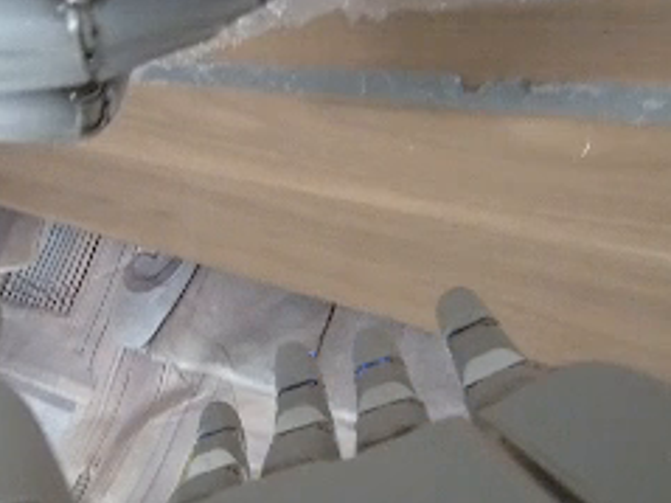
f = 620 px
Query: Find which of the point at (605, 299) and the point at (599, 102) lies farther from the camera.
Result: The point at (605, 299)
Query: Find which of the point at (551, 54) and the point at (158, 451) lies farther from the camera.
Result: The point at (158, 451)
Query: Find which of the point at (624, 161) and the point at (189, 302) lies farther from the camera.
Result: The point at (189, 302)
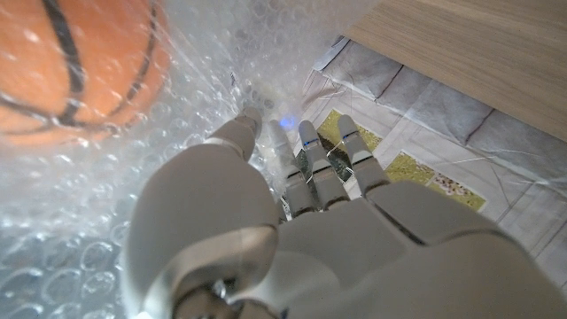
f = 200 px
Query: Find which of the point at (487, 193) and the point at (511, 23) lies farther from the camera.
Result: The point at (487, 193)
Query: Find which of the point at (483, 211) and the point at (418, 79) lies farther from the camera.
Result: The point at (418, 79)
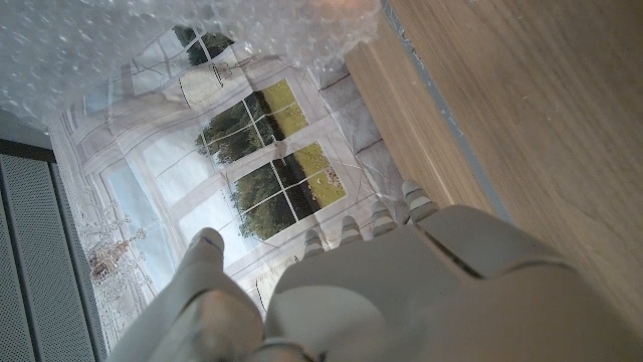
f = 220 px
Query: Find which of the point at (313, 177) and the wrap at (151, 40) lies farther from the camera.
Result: The wrap at (151, 40)
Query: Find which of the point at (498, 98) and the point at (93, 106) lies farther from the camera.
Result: The point at (93, 106)
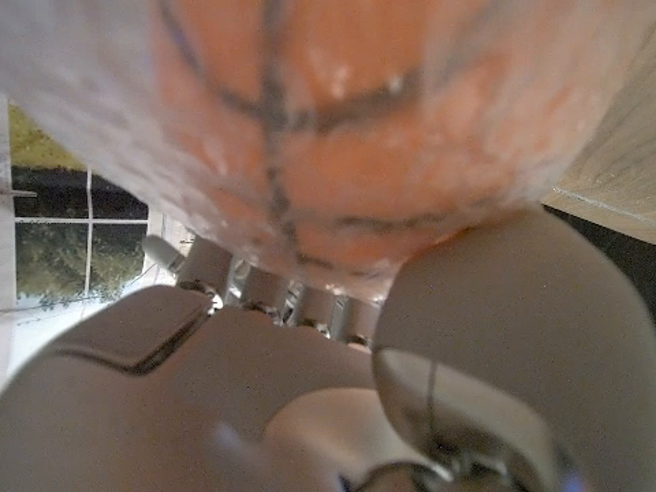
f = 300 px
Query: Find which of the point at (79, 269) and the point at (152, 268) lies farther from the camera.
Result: The point at (152, 268)
